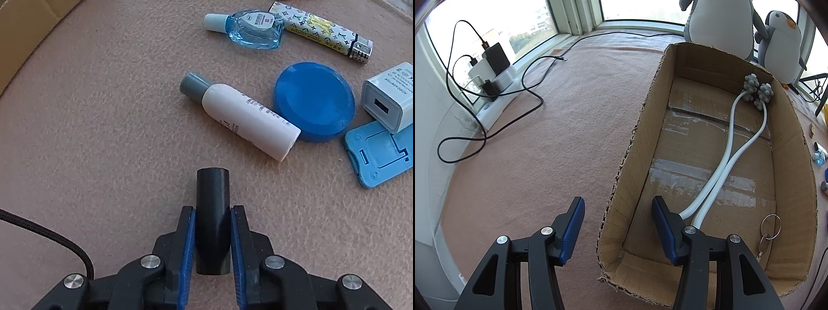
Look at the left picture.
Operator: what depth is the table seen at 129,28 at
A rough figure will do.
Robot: 0.18 m
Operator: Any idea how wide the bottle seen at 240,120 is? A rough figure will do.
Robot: 0.02 m
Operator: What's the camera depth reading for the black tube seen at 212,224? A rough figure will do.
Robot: 0.11 m
